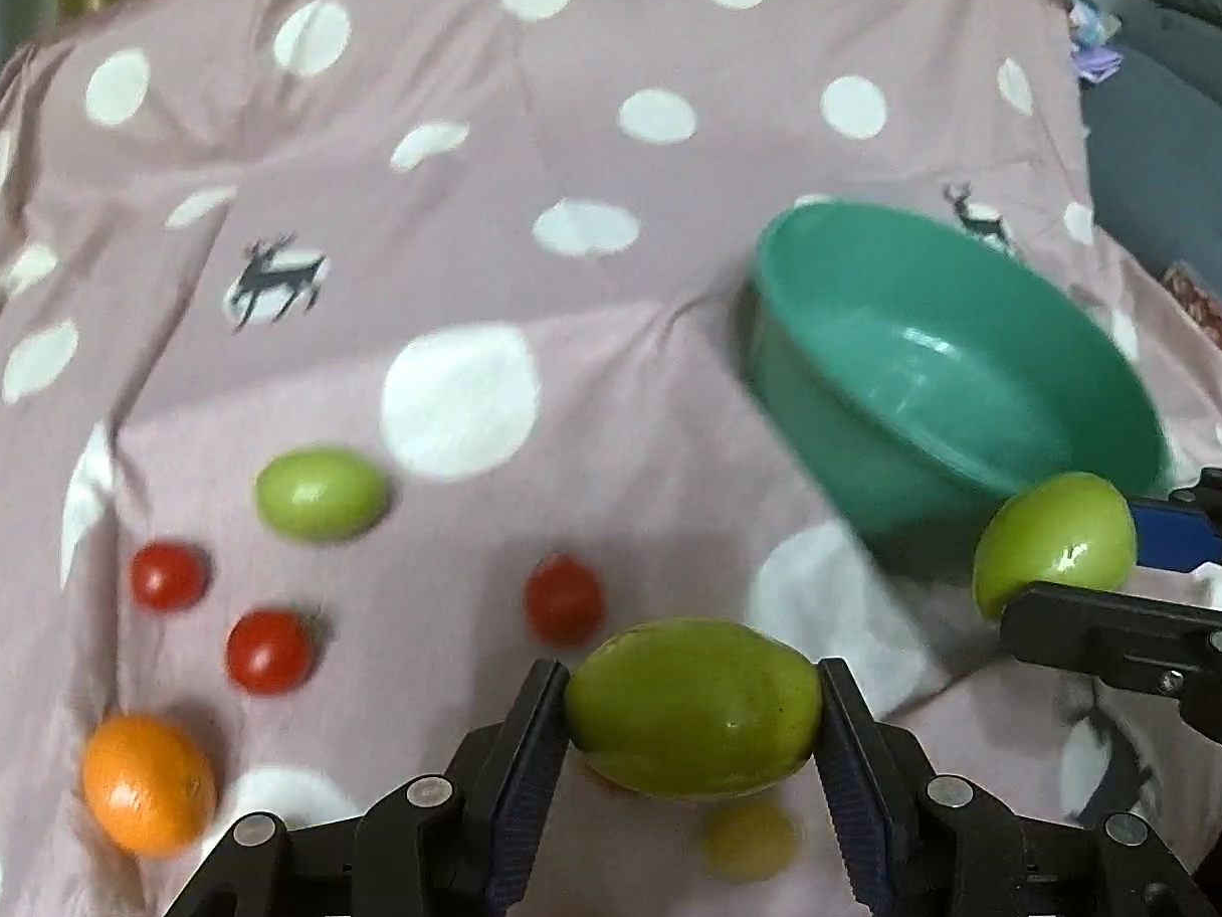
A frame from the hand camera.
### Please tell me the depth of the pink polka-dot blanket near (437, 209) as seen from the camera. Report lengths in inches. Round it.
14

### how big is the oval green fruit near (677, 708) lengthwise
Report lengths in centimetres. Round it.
4

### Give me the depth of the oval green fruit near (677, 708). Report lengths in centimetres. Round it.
9

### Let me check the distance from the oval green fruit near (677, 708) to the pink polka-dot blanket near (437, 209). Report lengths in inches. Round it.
15

